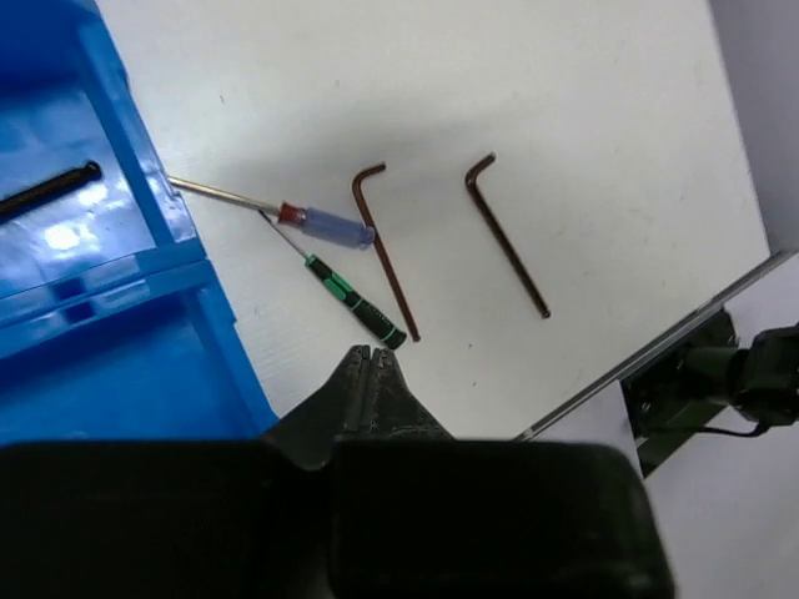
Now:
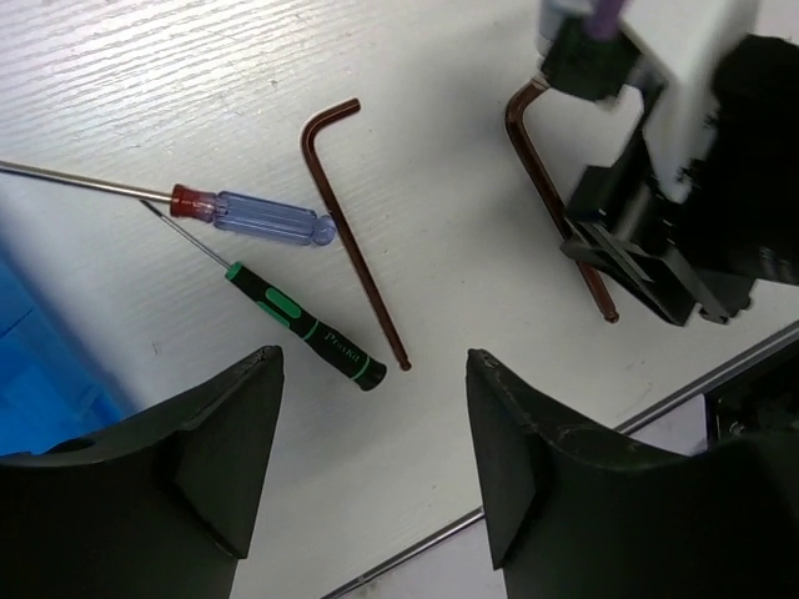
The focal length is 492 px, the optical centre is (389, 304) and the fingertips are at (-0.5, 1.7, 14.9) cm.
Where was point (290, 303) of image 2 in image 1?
[346, 283]
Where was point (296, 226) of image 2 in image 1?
[351, 233]
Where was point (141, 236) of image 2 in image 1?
[256, 233]
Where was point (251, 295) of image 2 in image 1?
[321, 275]
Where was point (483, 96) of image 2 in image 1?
[453, 166]
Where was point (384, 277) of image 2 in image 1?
[401, 275]
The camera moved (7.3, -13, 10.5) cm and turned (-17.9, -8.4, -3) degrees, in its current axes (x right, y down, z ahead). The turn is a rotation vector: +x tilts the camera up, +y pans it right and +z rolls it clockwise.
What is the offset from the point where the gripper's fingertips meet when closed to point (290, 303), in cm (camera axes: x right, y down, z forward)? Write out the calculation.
Same point in image 1: (346, 283)
Lens distortion: small
Corrected for the turn = (346, 283) rotated by (17.9, 8.4, 3) degrees = (424, 121)
Parallax in y = 121 - 303 = -182 px
Pixels from centre = 121 - 304 = -183 px
Depth = (focal length · move down - pixels from centre · move ahead) / parallax = (492 · (-13) - (-183) · 10.5) / (-182) = (-6396 - (-1921.5)) / (-182) = -4474.5 / (-182) = 24.6 cm
Right of the camera = (x - centre x) · depth / focal length = (290 - 389) · 24.6 / 492 = -5.0 cm
Down from the camera = (y - centre y) · depth / focal length = (303 - 304) · 24.6 / 492 = -0.1 cm
From the fingertips = (right, down, depth) - fingertips = (-5.0, -0.1, 24.6) - (-0.5, 1.7, 14.9) = (-4.5, -1.8, 9.7) cm
Between the fingers? no
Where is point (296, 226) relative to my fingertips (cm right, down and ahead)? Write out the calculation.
Same point in image 1: (351, 233)
Lens distortion: small
Corrected for the turn = (351, 233) rotated by (17.9, 8.4, 3) degrees = (432, 62)
Parallax in y = 62 - 226 = -164 px
Pixels from centre = 62 - 304 = -242 px
Depth = (focal length · move down - pixels from centre · move ahead) / parallax = (492 · (-13) - (-242) · 10.5) / (-164) = (-6396 - (-2541)) / (-164) = -3855 / (-164) = 23.5 cm
Right of the camera = (x - centre x) · depth / focal length = (296 - 389) · 23.5 / 492 = -4.4 cm
Down from the camera = (y - centre y) · depth / focal length = (226 - 304) · 23.5 / 492 = -3.7 cm
From the fingertips = (right, down, depth) - fingertips = (-4.4, -3.7, 23.5) - (-0.5, 1.7, 14.9) = (-3.9, -5.4, 8.6) cm
Between the fingers? no
